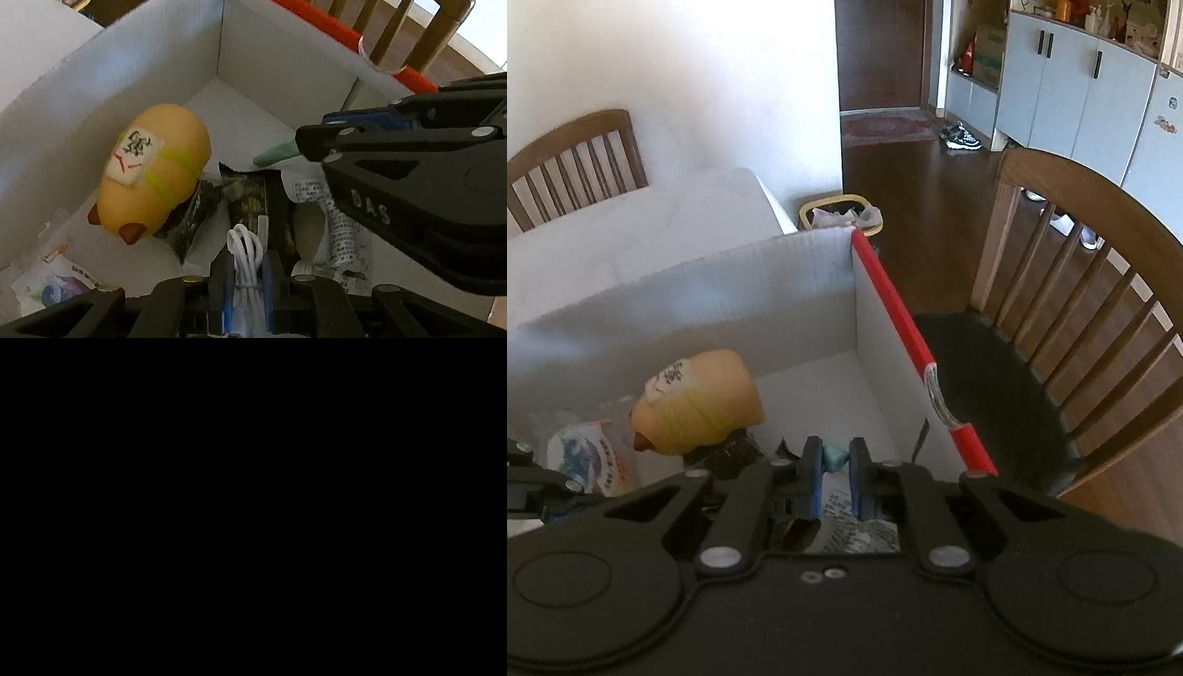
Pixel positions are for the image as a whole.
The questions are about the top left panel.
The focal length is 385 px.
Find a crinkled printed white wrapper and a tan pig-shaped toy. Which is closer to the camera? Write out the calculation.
Crinkled printed white wrapper: pixel (340, 233), depth ~ 21.8 cm
Tan pig-shaped toy: pixel (154, 169), depth ~ 17.1 cm
Compare the depths: 17.1 < 21.8
Closer: tan pig-shaped toy
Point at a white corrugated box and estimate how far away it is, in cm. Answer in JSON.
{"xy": [46, 135], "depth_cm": 16.6}
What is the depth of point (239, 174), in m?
0.230
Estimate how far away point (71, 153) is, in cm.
18.9
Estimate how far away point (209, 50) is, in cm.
24.8
